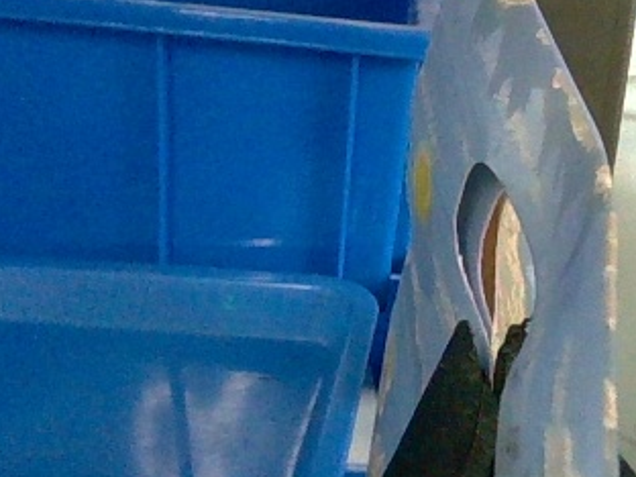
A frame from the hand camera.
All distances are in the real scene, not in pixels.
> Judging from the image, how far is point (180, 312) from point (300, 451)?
11.7cm
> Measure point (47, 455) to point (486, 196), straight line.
31.9cm
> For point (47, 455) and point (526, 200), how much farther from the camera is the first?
29.0cm
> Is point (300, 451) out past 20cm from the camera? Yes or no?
yes
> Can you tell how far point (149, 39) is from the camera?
41.5cm
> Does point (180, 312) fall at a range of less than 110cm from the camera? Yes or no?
yes
